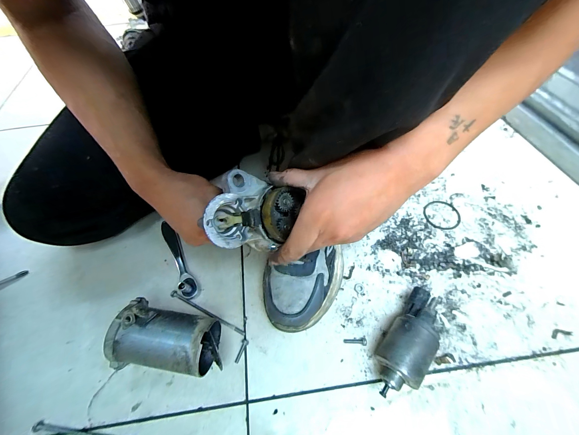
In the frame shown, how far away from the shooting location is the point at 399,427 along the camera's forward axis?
10.97 inches

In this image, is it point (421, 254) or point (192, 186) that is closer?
point (192, 186)

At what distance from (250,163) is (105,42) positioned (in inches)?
10.93

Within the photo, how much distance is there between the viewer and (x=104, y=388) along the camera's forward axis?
308mm

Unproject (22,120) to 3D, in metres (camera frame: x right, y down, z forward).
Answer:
(-0.773, -0.280, 0.707)

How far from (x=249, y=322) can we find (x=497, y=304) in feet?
1.145

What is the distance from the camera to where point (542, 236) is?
0.391 metres

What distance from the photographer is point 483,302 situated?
345 millimetres

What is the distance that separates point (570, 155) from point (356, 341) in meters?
0.515

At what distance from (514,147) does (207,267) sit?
63.4 cm

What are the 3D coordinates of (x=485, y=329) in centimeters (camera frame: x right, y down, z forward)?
(26.2, 14.9, 32.7)

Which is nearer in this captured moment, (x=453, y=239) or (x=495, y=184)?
(x=453, y=239)

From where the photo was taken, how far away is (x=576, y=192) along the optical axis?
43.1 centimetres

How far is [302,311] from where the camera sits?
0.314m

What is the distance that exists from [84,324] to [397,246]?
0.487 meters

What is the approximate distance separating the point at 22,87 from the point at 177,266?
913 millimetres

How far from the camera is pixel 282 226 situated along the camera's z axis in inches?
9.67

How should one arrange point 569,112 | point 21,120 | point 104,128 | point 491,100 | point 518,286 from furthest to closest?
point 21,120, point 569,112, point 518,286, point 104,128, point 491,100

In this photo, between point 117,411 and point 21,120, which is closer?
point 117,411

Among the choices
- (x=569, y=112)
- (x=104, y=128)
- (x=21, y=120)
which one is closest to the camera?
(x=104, y=128)

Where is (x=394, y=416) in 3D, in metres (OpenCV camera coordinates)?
(0.122, 0.230, 0.284)

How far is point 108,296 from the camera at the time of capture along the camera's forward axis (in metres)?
0.376

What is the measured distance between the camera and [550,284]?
35.3cm
